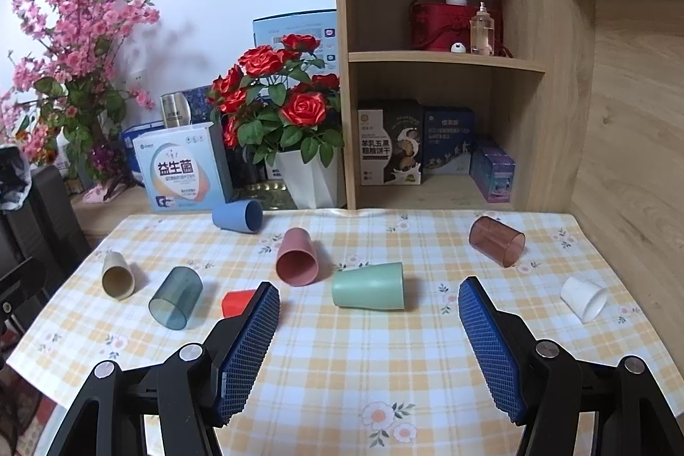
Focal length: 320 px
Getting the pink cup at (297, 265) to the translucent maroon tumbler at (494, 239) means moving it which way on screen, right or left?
right
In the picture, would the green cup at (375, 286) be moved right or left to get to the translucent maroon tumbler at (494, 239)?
right
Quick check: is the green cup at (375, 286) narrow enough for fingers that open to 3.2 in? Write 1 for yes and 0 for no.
1
